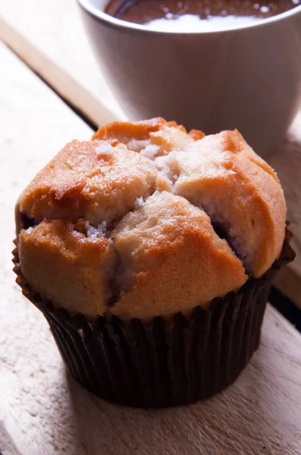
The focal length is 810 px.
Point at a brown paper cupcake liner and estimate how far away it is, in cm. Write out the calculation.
Position in the image: (163, 345)
Endpoints: (65, 359), (258, 331)
Apparent span = √((258 − 65)² + (359 − 331)²) = 195 px
Actual span ≈ 5.2 cm
Depth = focal length × actual span ÷ apparent span = 810 × 5.2 ÷ 195 = 21.6 cm
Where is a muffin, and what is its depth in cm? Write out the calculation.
Position in the image: (152, 257)
Endpoints: (148, 405), (157, 118)
Apparent span = √((157 − 148)² + (405 − 118)²) = 287 px
Actual span ≈ 7.3 cm
Depth = focal length × actual span ÷ apparent span = 810 × 7.3 ÷ 287 = 20.6 cm
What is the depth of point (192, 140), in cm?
22.9
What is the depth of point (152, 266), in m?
0.197
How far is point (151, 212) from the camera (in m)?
0.203
